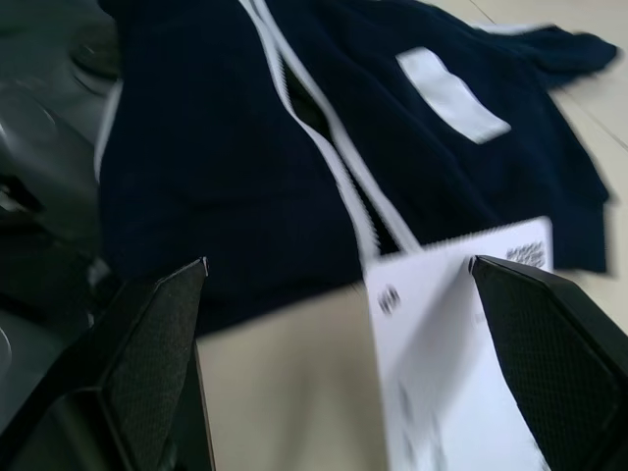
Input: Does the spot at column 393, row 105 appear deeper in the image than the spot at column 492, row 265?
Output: Yes
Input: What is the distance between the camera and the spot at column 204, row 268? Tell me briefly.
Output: Somewhere near 3.9 in.
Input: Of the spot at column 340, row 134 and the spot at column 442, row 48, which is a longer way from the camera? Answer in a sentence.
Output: It's the spot at column 442, row 48.
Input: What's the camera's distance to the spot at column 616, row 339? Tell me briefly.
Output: Depth: 2.4 in.
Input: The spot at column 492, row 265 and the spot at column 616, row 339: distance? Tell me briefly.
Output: Straight line: 1.3 in.
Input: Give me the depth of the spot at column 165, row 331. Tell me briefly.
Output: Roughly 3.0 in.
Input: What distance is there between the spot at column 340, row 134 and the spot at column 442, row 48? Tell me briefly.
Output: Roughly 5.2 in in a straight line.
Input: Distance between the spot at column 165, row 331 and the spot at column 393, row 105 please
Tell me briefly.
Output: About 8.0 in apart.
